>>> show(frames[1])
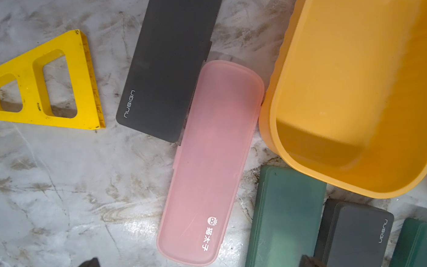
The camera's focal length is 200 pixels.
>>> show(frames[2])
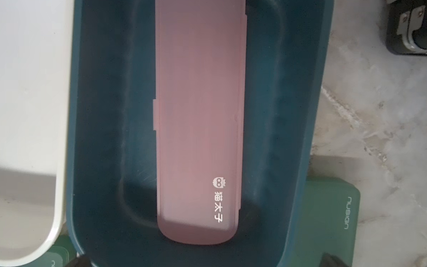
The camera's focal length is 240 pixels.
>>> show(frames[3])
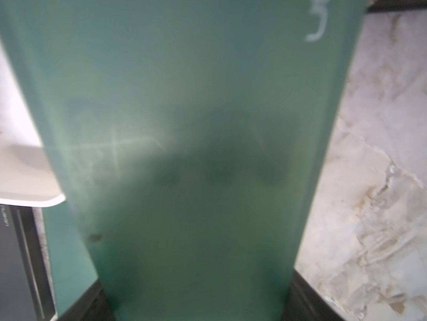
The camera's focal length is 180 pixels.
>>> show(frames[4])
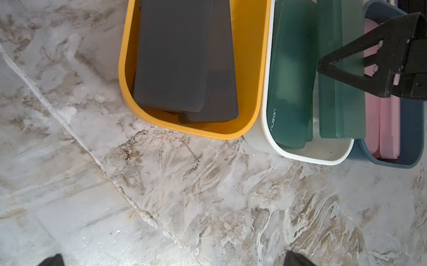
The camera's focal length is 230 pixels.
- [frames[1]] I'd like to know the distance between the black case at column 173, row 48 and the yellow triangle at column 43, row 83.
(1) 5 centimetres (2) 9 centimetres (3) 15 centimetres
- 3
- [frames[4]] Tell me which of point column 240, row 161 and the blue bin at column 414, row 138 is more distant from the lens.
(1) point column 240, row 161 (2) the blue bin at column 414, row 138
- 2
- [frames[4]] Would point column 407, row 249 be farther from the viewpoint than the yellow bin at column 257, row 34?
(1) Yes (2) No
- 1
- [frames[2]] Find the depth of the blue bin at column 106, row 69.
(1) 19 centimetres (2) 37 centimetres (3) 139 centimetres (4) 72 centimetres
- 1
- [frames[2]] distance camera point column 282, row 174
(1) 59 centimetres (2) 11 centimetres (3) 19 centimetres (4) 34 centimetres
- 3
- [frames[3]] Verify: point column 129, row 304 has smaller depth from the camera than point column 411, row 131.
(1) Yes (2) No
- 1
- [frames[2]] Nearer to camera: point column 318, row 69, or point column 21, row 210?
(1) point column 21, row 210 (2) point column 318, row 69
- 2
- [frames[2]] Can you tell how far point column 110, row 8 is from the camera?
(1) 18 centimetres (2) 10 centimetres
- 1
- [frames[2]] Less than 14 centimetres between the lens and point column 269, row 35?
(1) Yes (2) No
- 2
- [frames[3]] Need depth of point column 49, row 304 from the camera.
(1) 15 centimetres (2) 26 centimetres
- 2
